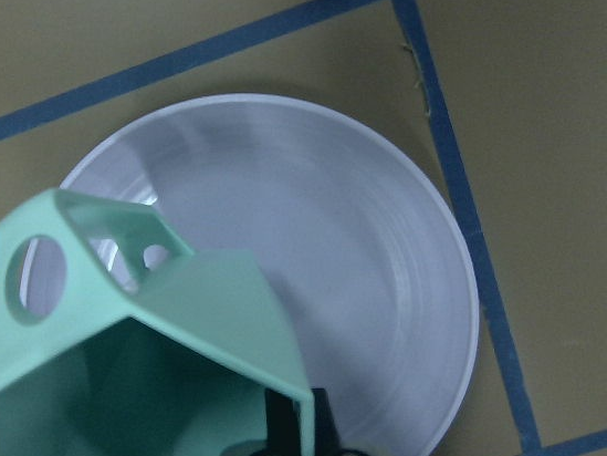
Is the gripper to the left of the plate at pixel (343, 235) in the image?
=> Yes
What planar nudge makes the fingers point straight at the cup at pixel (144, 356) (millimetres)?
=> 59 left, 2 up
If the hand keeps moving straight where it points, how far until the fingertips are level with the cup at pixel (144, 356) (millimetres)?
=> 50
Tell me whether the hand should shift up or down, as the wrist camera sees it, to point at the plate at pixel (343, 235).
=> up
What is the depth gap between the gripper fingertips and the plate at pixel (343, 235), along the approach direction only (millimetres)?
=> 82
